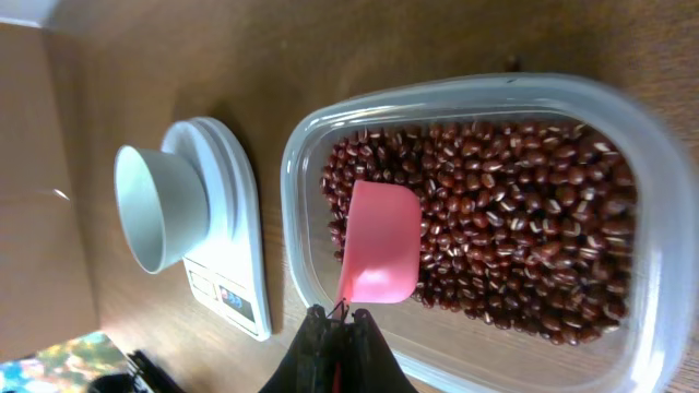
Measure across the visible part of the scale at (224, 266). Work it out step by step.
Actual size ≈ 22.2 cm
Edge pixels: (198, 118), (241, 329)
Size in pixels = sqrt((241 - 198)^2 + (329 - 118)^2) = 215 px
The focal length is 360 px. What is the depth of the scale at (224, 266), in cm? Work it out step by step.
Depth = focal length * actual size / size in pixels = 360 * 22.2 / 215 = 37.2 cm
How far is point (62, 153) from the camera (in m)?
0.923
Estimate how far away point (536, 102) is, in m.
0.105
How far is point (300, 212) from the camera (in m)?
0.192
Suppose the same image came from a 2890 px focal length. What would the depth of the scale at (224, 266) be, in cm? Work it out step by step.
Depth = focal length * actual size / size in pixels = 2890 * 22.2 / 215 = 298.4 cm
